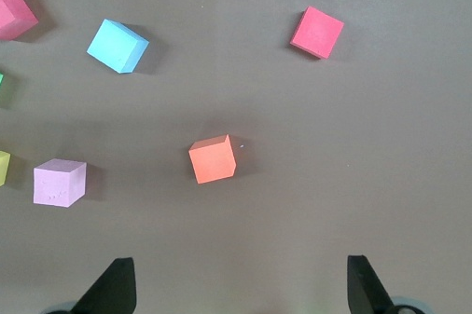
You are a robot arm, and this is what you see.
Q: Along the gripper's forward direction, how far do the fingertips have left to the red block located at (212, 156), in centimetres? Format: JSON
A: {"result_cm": 43.2}
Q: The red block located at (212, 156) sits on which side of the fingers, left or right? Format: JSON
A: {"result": "left"}
